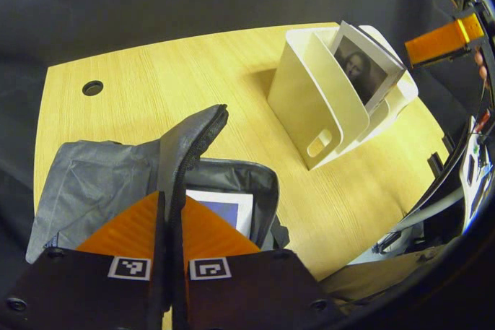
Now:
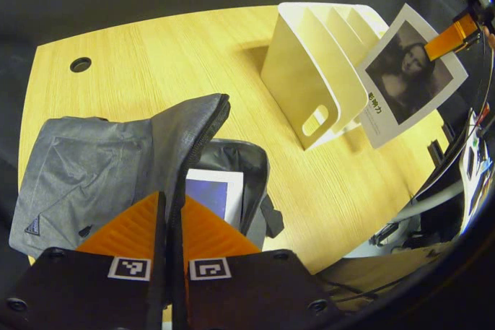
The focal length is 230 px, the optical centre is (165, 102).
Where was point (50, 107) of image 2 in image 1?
[64, 130]
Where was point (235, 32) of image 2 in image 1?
[242, 56]
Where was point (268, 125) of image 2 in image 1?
[275, 148]
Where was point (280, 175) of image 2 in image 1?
[286, 193]
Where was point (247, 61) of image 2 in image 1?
[254, 86]
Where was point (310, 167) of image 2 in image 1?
[314, 185]
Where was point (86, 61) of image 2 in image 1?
[98, 85]
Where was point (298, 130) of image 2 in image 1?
[303, 152]
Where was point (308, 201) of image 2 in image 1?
[312, 217]
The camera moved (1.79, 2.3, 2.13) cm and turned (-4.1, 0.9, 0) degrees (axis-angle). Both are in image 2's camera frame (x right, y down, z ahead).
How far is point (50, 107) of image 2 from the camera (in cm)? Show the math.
In image 1: (64, 130)
Lens distortion: too large to triangulate
Depth: about 47.8 cm
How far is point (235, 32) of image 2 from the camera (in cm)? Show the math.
In image 1: (242, 56)
Lens distortion: too large to triangulate
Depth: about 61.6 cm
